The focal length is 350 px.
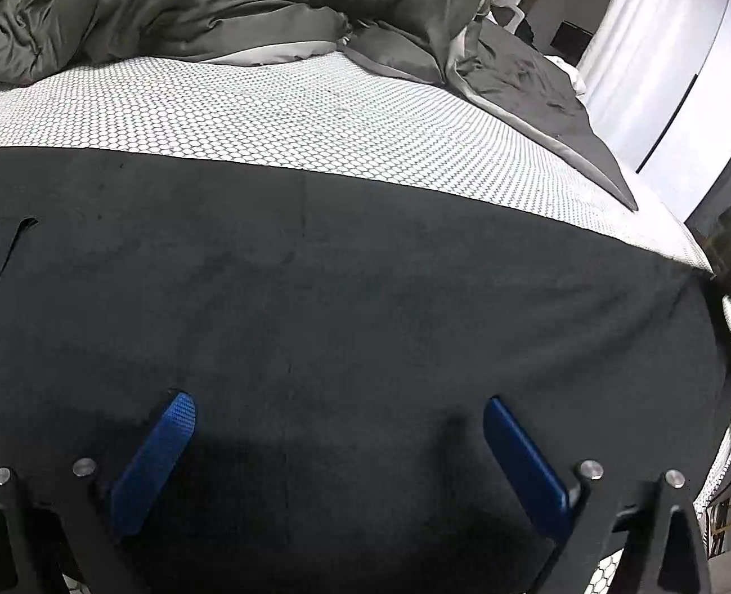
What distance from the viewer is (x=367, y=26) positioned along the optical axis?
21.02 inches

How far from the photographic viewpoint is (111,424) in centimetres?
9.6

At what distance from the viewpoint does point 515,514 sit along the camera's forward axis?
0.404 ft

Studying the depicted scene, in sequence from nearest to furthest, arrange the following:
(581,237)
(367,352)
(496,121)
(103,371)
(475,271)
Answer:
(103,371), (367,352), (475,271), (581,237), (496,121)

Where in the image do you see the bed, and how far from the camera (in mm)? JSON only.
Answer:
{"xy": [292, 110], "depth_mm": 313}

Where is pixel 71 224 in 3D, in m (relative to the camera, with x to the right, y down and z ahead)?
(-0.161, -0.041, 0.134)

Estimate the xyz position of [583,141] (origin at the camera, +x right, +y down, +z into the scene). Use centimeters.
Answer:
(48.1, -33.6, 58.2)

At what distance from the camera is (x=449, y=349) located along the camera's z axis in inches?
6.85

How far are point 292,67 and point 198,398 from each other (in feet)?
1.598

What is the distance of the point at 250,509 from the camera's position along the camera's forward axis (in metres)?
0.099

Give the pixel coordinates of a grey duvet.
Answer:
(213, 3)

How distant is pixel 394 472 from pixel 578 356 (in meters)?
0.159

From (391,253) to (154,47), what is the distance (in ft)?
1.639

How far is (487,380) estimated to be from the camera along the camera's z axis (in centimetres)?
16.9

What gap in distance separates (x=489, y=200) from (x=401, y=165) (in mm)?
97

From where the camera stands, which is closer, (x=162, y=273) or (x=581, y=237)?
(x=162, y=273)

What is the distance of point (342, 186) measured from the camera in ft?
0.733

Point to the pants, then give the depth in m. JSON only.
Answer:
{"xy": [326, 301], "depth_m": 0.166}

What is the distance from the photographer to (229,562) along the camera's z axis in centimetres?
8.4

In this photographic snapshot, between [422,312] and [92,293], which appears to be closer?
[92,293]
